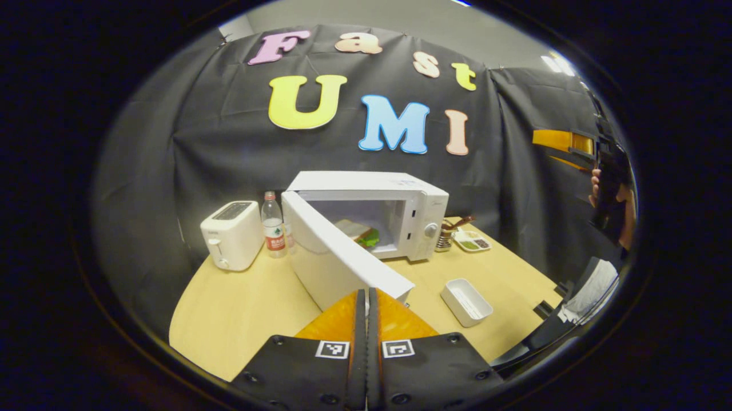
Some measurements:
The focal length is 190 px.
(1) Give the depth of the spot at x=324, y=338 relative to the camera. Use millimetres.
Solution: 72 millimetres
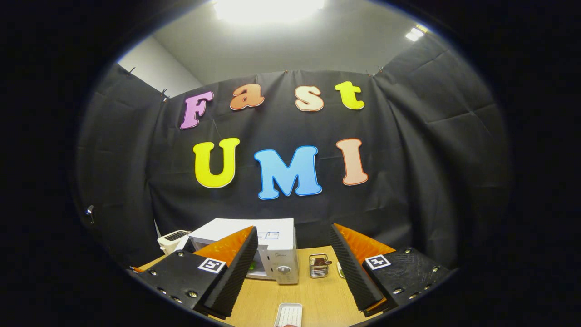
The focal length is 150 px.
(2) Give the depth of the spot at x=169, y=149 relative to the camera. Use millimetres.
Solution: 713 millimetres
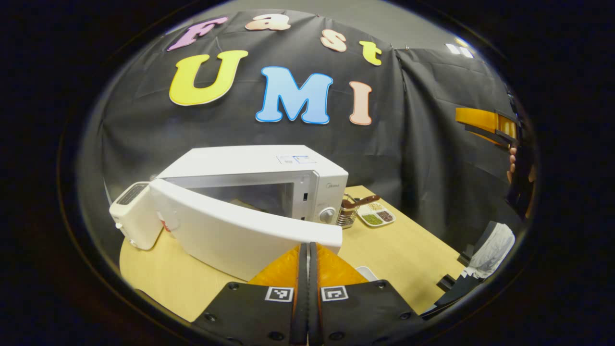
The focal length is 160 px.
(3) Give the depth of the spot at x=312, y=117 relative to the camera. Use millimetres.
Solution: 696 millimetres
